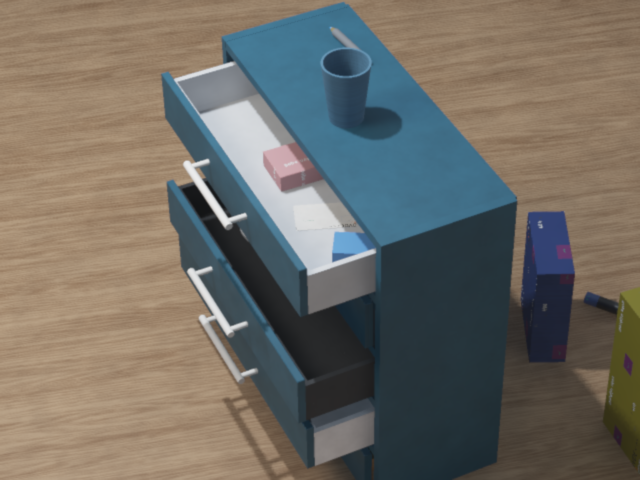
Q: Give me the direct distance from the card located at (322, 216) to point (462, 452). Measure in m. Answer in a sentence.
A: It comes to 0.45 m.
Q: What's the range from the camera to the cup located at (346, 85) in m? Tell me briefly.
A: Maybe 2.45 m.
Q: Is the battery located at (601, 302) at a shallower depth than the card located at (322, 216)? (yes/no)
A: no
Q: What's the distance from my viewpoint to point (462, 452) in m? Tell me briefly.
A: Approximately 2.69 m.
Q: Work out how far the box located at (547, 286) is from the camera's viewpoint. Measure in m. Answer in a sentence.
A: I'd estimate 2.79 m.
